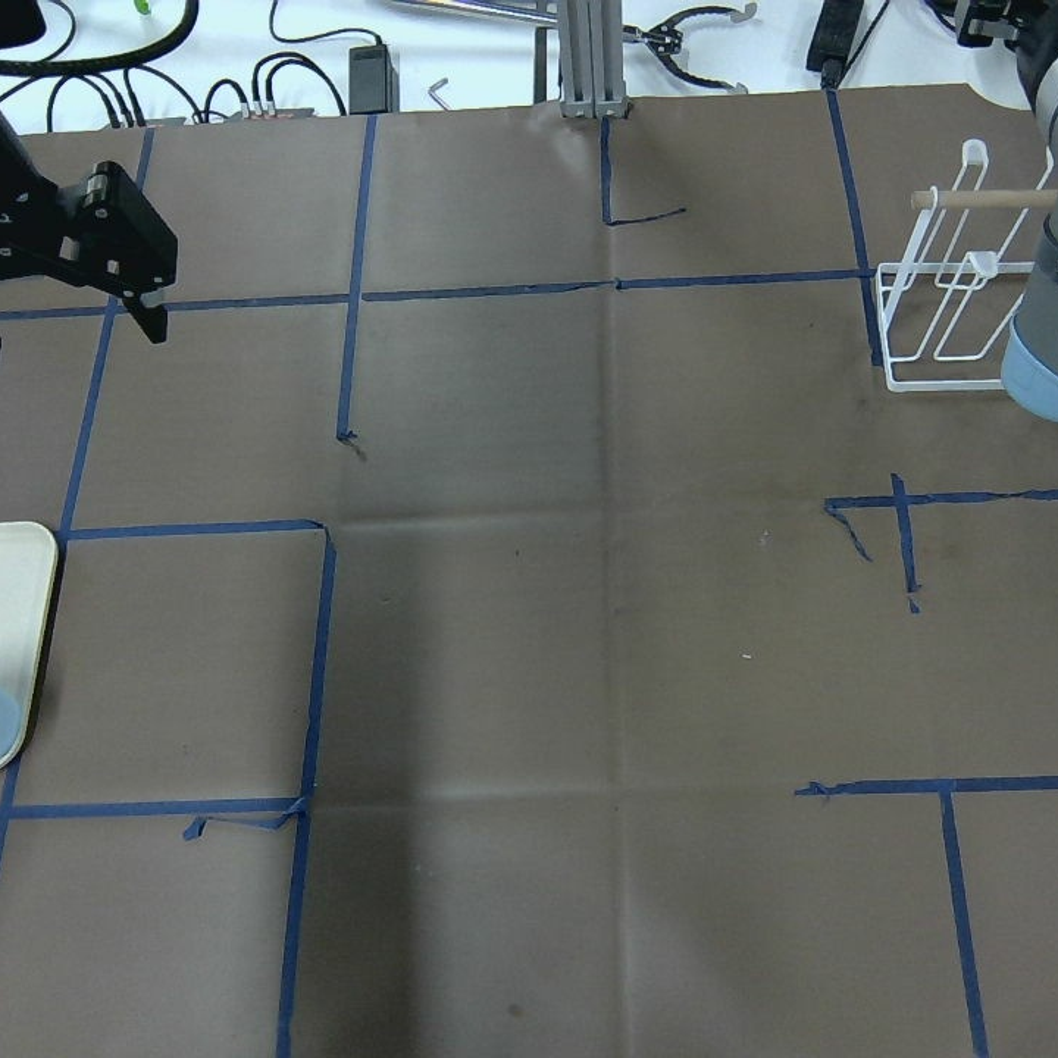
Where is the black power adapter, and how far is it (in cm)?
(373, 81), 120.5 cm
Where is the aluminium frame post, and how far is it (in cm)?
(589, 31), 97.0 cm
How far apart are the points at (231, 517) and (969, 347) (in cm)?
67.7
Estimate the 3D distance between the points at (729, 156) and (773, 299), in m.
0.182
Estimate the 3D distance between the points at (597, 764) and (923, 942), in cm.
26.6
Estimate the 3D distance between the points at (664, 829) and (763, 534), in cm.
25.8
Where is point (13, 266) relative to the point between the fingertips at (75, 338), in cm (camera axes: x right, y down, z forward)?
1.1, -1.9, -7.9
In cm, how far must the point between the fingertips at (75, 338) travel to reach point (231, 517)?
36.0
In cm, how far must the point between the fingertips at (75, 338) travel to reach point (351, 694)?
37.2
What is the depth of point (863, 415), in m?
0.908
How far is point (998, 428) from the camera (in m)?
0.900
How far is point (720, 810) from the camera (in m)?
0.777
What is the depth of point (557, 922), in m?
0.750
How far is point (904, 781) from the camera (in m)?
0.777
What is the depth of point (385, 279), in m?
0.998
